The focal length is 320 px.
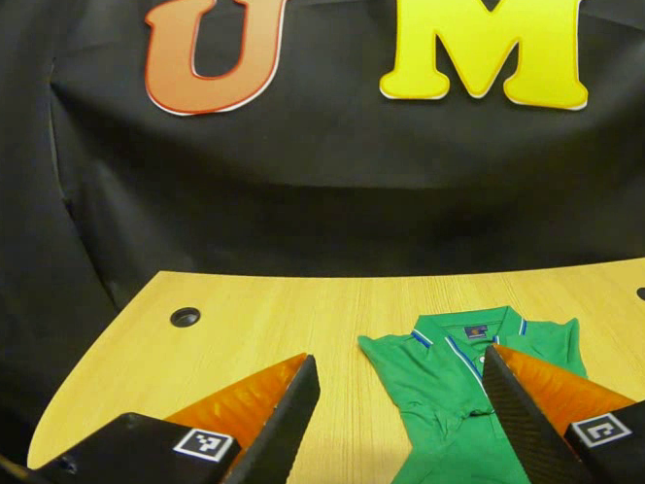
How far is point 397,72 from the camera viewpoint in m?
0.33

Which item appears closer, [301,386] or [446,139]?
[301,386]

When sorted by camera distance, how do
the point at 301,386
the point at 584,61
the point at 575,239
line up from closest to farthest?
the point at 301,386 < the point at 584,61 < the point at 575,239

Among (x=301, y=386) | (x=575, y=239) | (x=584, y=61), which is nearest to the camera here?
(x=301, y=386)

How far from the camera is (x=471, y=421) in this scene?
22.8 cm

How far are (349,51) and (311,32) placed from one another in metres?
0.07

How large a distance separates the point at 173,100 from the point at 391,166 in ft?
1.19

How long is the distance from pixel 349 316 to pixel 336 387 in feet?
0.41

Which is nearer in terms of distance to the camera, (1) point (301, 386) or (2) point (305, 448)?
(1) point (301, 386)

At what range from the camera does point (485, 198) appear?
38.4 cm

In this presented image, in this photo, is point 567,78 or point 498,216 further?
point 498,216

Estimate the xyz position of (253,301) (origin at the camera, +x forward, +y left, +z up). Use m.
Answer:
(0.469, 0.112, -0.104)

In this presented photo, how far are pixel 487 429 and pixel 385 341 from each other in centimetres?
17.0

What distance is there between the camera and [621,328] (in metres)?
0.26

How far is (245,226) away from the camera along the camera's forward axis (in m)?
0.49

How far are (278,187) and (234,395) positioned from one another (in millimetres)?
374

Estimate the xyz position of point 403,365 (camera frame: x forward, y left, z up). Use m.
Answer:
(0.308, -0.081, -0.157)

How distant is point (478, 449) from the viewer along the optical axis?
199 mm

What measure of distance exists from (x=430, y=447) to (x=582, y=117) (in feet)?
1.62

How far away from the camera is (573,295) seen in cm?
34.3

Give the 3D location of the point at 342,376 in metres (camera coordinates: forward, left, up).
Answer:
(0.319, -0.014, -0.171)

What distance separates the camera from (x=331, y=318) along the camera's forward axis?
414 millimetres

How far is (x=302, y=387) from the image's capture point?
0.396 feet
